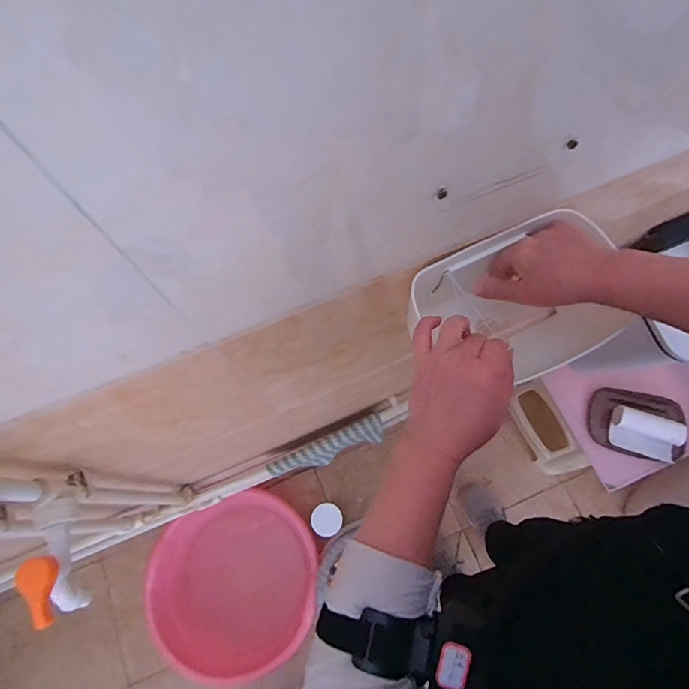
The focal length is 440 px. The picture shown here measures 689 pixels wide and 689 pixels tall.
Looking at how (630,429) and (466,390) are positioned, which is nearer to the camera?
(466,390)

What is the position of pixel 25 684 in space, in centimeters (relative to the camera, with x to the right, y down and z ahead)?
(-74.4, 79.3, 102.4)

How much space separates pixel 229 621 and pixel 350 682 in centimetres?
92.5

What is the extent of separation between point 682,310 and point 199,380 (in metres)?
0.418

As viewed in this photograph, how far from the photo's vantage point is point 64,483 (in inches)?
18.95

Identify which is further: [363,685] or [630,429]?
[630,429]

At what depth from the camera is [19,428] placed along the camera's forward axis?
37.7 centimetres

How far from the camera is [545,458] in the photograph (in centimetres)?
110.3

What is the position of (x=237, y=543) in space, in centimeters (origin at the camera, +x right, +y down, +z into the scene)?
(-27.6, 51.4, 113.3)

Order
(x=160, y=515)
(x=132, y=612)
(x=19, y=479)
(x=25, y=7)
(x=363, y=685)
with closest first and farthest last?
(x=25, y=7) < (x=363, y=685) < (x=19, y=479) < (x=160, y=515) < (x=132, y=612)

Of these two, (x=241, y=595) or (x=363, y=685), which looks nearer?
(x=363, y=685)

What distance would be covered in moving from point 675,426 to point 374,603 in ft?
2.831

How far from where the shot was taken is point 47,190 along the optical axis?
19.6 cm

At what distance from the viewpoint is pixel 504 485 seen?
1.181 meters

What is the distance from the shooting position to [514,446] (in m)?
1.232

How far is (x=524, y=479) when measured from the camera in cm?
118.5

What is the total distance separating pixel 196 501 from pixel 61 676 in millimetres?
633

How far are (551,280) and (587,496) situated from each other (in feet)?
3.269

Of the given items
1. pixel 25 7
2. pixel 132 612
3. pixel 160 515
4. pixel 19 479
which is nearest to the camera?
pixel 25 7

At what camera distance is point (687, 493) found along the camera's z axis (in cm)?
105.7

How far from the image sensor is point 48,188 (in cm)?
19.6

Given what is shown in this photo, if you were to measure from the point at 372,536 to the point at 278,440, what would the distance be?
1.736 feet

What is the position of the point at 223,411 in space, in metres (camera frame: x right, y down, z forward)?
(-0.149, 0.082, 0.539)
